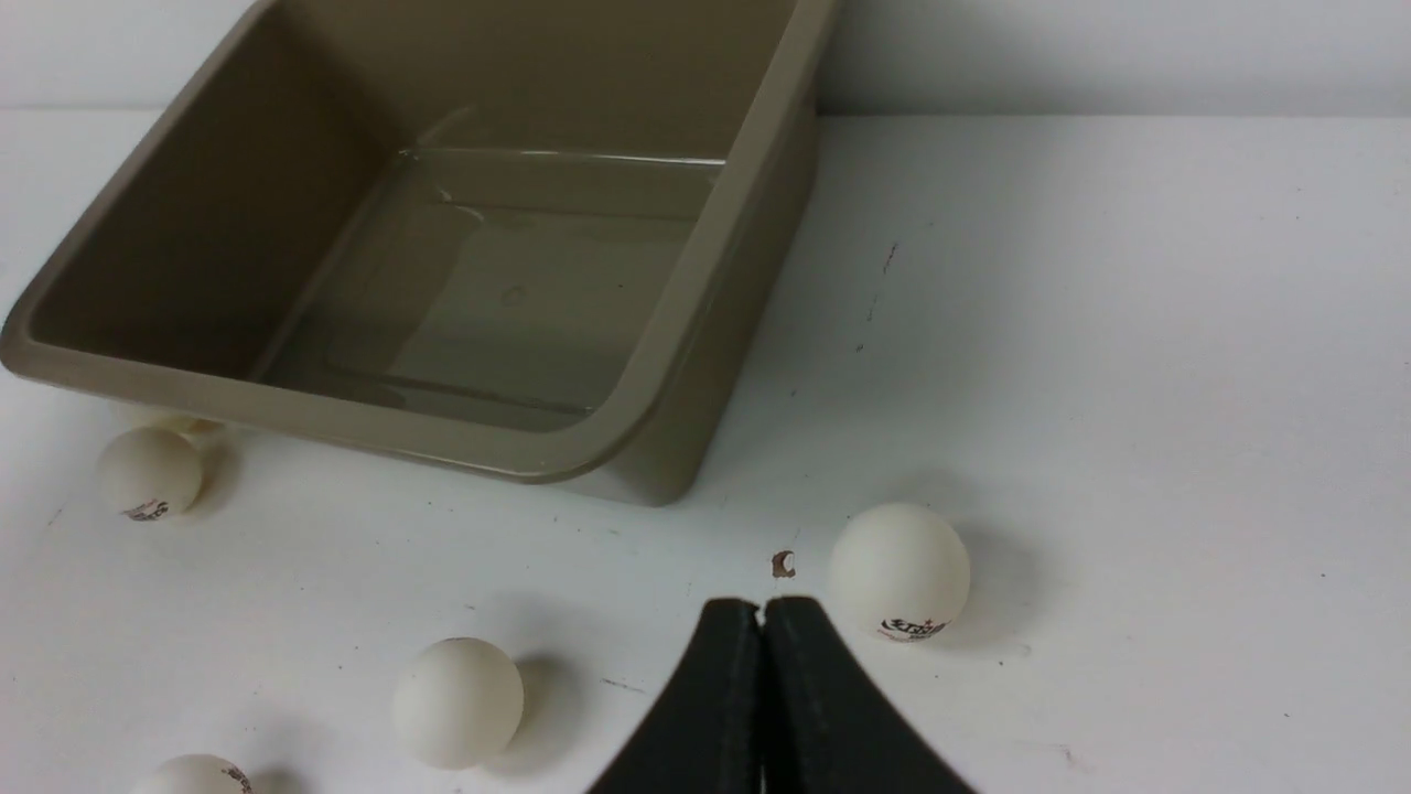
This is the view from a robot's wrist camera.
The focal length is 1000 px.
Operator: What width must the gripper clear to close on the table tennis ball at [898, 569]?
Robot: 3.9 cm
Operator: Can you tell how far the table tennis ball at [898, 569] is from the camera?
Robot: 27.6 cm
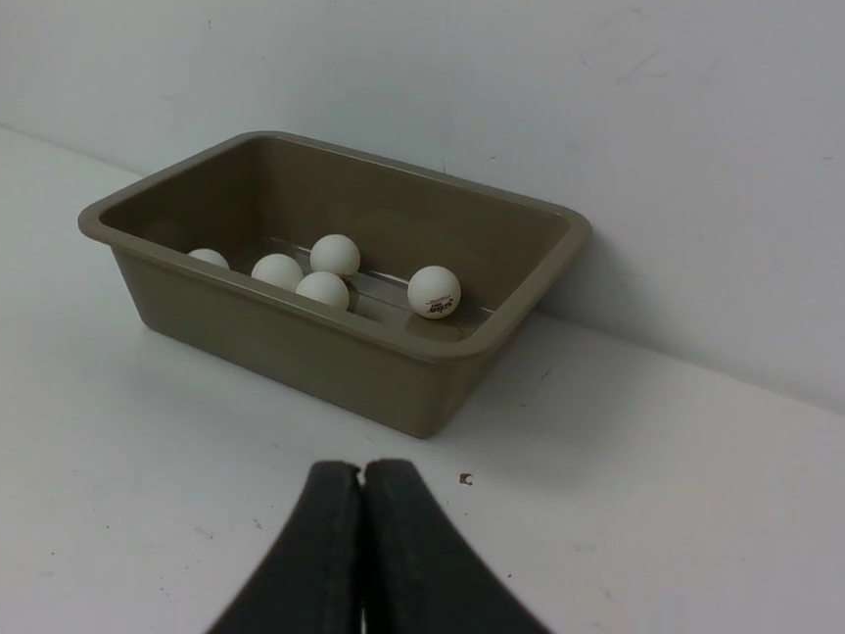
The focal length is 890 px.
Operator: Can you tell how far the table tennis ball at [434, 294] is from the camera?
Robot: 66.1 cm
